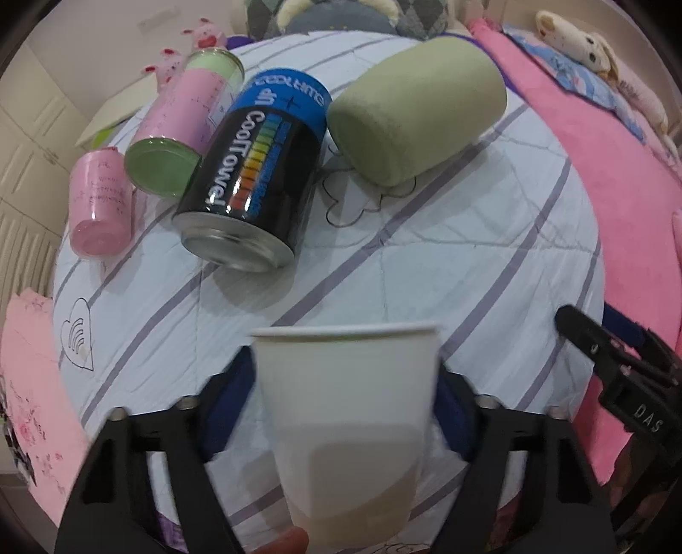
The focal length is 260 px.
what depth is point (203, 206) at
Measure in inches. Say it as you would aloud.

Four inches.

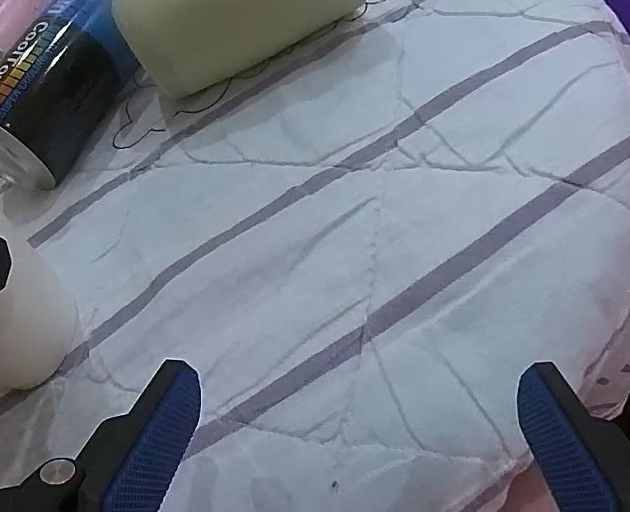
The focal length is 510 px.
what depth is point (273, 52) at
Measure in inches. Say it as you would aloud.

Nine inches.

